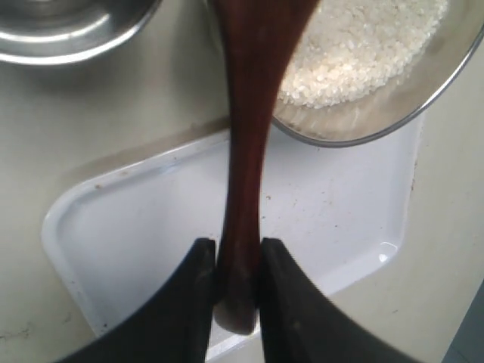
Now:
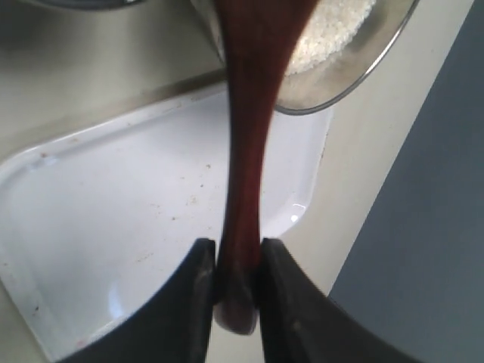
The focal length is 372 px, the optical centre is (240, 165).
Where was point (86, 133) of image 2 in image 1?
[135, 167]
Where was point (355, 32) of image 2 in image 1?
[421, 52]
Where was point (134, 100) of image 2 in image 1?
[184, 135]
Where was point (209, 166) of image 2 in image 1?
[269, 198]
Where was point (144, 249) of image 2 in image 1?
hidden
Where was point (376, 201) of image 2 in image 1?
out of view
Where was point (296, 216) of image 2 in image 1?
[385, 256]
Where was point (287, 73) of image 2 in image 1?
[335, 102]
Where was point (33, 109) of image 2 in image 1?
[86, 146]
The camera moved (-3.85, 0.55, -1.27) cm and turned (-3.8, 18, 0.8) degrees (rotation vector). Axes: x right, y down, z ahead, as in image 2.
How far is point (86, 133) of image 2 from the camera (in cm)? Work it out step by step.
Match in image 1: (135, 167)
Lens distortion: small
With the camera's turn undone = (135, 167) rotated by (3.8, -18, -0.8) degrees = (-9, 143)
Shift in x = -9 - 86 = -95 px
Pixels from centre = -9 - 240 = -249 px
Depth = (focal length · move right - pixels from centre · move ahead) / shift = (372 · (-3.85) - (-249) · (-1.27)) / (-95) = (-1432.2 - 316.23) / (-95) = -1748.43 / (-95) = 18.4 cm
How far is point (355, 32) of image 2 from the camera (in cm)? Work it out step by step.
Match in image 1: (421, 52)
Lens distortion: small
With the camera's turn undone = (421, 52) rotated by (3.8, -18, -0.8) degrees = (293, 35)
Shift in x = 293 - 355 = -62 px
Pixels from centre = 293 - 240 = 53 px
Depth = (focal length · move right - pixels from centre · move ahead) / shift = (372 · (-3.85) - 53 · (-1.27)) / (-62) = (-1432.2 - (-67.31)) / (-62) = -1364.89 / (-62) = 22.0 cm
